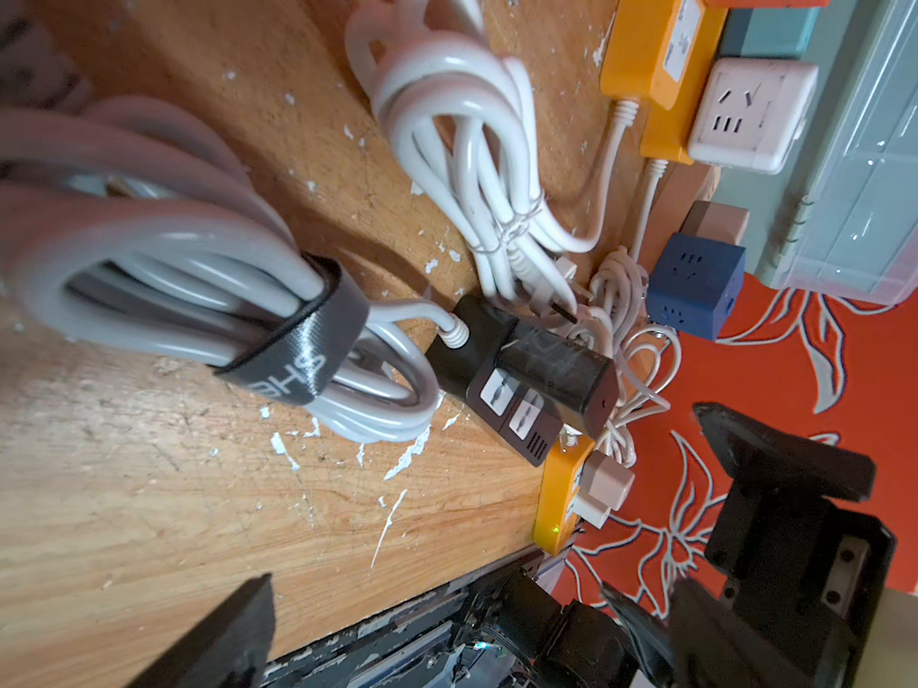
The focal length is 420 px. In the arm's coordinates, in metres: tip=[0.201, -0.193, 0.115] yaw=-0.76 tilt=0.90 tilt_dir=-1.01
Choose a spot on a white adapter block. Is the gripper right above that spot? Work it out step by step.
White adapter block: at (751, 117)
Going straight down, the gripper lands at: (248, 401)
Error right in the image ≈ 0.306 m
Error up in the image ≈ 0.050 m
Image right, in the arm's axes = (cos(yaw), sin(yaw)) = (cos(-0.76), sin(-0.76)) = (0.725, -0.689)
Image up, in the arm's axes = (-sin(yaw), cos(yaw)) = (0.689, 0.725)
Move = error right · image right + error up · image up = 0.306 · (0.725, -0.689) + 0.050 · (0.689, 0.725) = (0.256, -0.175) m
Goal = tip + move = (0.201, -0.193) + (0.256, -0.175) = (0.457, -0.368) m
Distance to move = √(0.256² + (-0.175)²) = 0.310 m
Lined up (within 0.02 m)? 0.310 ≥ 0.02, so no
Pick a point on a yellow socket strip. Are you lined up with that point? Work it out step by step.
Yellow socket strip: at (556, 521)
Going straight down, the gripper lands at: (248, 401)
Error right in the image ≈ 0.226 m
Error up in the image ≈ -0.309 m
Image right, in the arm's axes = (cos(yaw), sin(yaw)) = (cos(-0.76), sin(-0.76)) = (0.725, -0.689)
Image up, in the arm's axes = (-sin(yaw), cos(yaw)) = (0.689, 0.725)
Move = error right · image right + error up · image up = 0.226 · (0.725, -0.689) + (-0.309) · (0.689, 0.725) = (-0.049, -0.380) m
Goal = tip + move = (0.201, -0.193) + (-0.049, -0.380) = (0.152, -0.573) m
Distance to move = √((-0.049)² + (-0.380)²) = 0.383 m
Lined up (within 0.02 m)? 0.383 ≥ 0.02, so no
